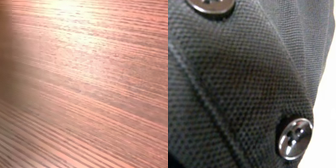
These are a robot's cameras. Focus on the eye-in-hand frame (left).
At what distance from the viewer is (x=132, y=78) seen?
28.8cm

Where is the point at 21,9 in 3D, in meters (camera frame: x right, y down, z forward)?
(-0.083, -0.102, 0.368)

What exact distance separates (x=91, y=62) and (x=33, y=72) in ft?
0.262

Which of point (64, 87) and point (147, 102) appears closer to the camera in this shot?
point (147, 102)

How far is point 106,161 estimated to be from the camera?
29.1 cm

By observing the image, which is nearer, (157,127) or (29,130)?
(157,127)

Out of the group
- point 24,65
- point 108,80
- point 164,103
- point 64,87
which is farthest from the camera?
point 24,65

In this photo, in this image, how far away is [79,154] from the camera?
1.002 ft

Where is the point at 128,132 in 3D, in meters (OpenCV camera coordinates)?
(0.040, 0.047, 0.284)

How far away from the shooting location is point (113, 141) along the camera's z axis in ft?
0.953

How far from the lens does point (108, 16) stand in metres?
0.306

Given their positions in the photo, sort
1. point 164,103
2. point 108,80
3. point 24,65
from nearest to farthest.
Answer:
point 164,103 < point 108,80 < point 24,65

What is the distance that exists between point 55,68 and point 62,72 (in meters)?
0.011

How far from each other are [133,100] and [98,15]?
3.84 inches

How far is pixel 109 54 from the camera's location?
301 millimetres

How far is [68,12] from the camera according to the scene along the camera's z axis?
0.331 metres

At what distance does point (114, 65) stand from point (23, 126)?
0.137m

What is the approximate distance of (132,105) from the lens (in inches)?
11.23

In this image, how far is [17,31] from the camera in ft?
1.207

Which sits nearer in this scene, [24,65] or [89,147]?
[89,147]

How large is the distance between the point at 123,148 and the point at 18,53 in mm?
179

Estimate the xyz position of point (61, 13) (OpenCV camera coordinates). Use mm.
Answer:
(-28, -85, 336)
